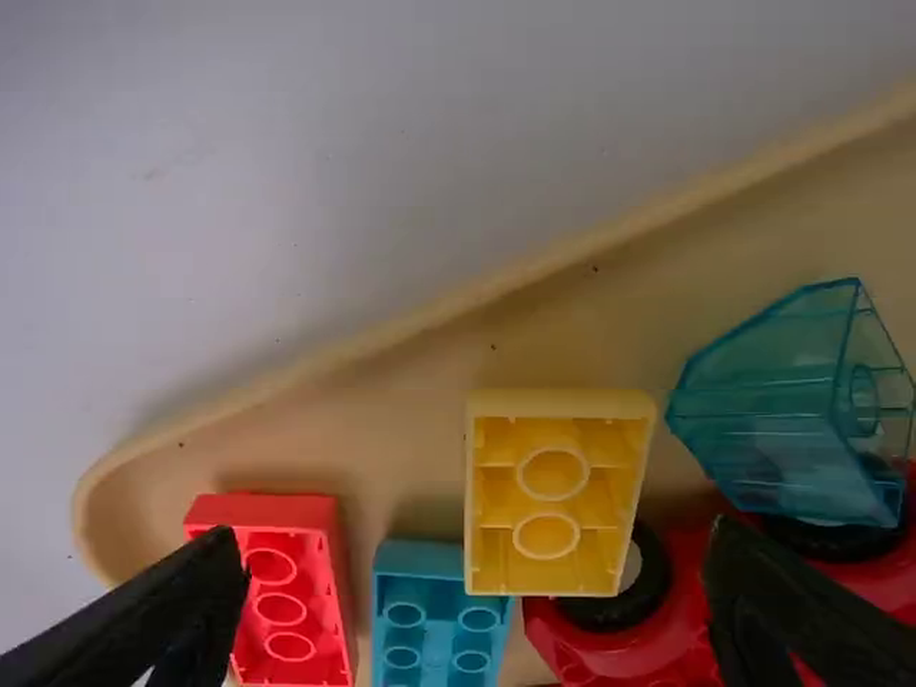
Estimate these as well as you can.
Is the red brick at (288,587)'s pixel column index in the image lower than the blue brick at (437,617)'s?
yes
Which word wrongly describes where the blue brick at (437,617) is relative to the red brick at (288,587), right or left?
left
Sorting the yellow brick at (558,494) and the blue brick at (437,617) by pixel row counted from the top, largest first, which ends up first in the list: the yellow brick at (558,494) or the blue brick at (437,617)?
the blue brick
